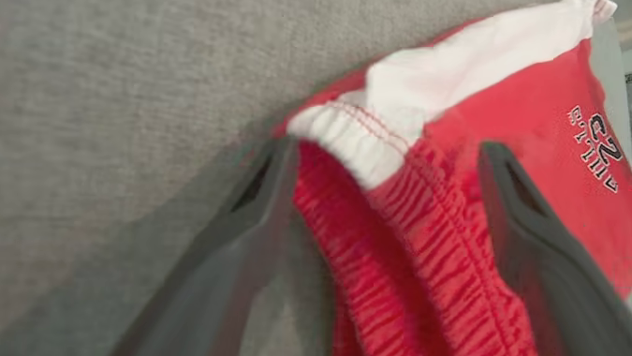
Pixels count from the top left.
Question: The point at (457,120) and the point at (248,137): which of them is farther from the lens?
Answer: The point at (457,120) is more distant.

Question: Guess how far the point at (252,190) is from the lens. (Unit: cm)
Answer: Somewhere near 9.0 centimeters.

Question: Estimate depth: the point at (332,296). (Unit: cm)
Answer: 12.9 centimeters from the camera.

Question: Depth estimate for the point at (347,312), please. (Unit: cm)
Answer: 11.4 centimeters.

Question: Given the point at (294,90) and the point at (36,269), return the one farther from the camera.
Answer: The farther one is the point at (294,90).

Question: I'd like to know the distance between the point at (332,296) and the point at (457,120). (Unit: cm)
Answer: Estimated: 6.8 centimeters.

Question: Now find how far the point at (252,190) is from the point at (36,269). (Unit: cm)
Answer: It's about 3.7 centimeters.

